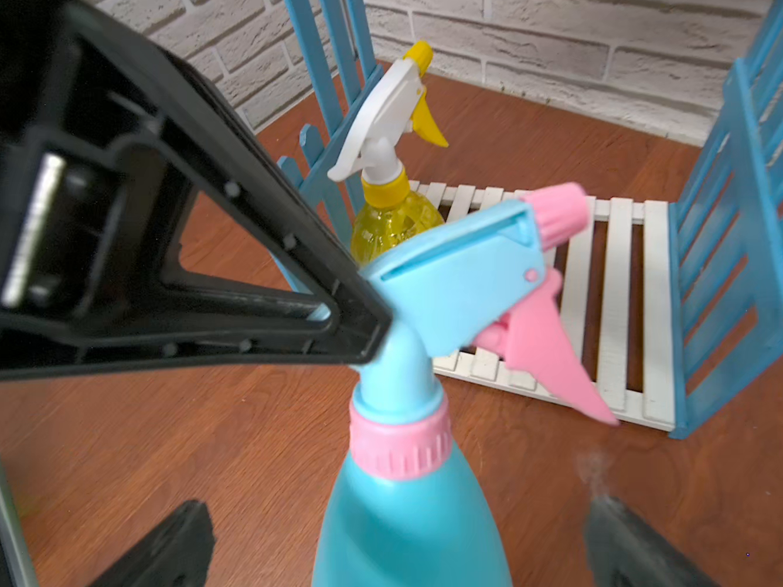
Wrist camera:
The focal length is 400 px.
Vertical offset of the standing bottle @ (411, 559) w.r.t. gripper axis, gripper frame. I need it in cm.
Down: 2.9 cm.
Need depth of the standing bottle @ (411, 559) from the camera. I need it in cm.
11.6 cm.
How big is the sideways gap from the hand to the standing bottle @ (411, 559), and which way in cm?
Right: 0.2 cm.
